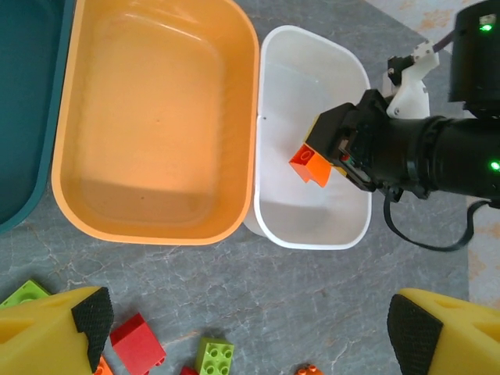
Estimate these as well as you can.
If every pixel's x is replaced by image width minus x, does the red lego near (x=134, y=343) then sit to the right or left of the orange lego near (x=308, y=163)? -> right
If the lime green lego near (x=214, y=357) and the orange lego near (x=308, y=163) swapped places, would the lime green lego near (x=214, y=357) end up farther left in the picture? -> no
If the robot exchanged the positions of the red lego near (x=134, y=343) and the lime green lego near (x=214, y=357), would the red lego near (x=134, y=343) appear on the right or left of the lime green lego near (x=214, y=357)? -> right
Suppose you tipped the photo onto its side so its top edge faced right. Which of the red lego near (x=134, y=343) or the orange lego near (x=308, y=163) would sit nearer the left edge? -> the red lego
